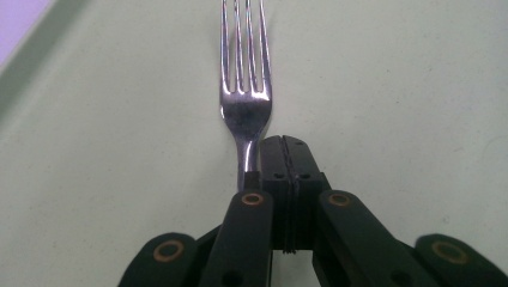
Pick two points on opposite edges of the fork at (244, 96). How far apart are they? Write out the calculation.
Real span: about 2.4 cm
Opposite edges: (221, 96), (271, 96)
Span in the image = 271 - 221 = 50 px
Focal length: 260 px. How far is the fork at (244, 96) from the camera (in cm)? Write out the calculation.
Distance = focal length * real span / span in the image = 260 * 2.4 / 50 = 12.5 cm
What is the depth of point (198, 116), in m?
0.122
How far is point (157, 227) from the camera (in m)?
0.111
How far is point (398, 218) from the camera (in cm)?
11.2
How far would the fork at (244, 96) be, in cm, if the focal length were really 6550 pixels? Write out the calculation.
Distance = focal length * real span / span in the image = 6550 * 2.4 / 50 = 314.4 cm
